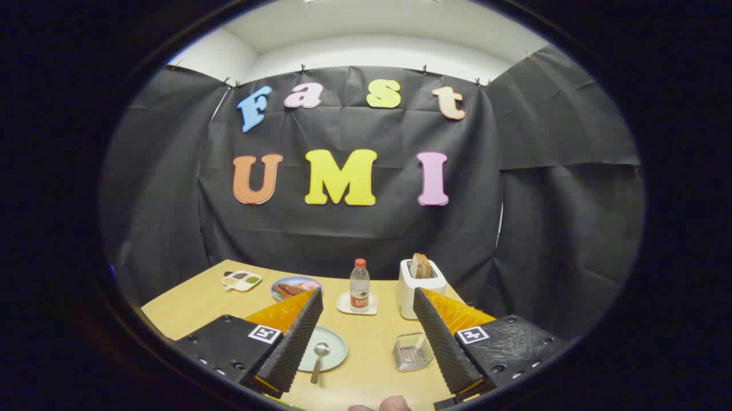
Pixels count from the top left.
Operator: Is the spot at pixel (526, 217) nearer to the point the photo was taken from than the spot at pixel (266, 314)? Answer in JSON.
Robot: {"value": false}
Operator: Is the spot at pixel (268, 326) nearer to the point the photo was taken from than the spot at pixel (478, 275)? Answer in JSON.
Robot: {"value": true}
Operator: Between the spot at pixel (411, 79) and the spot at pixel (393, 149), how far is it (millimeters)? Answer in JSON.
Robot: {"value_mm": 608}
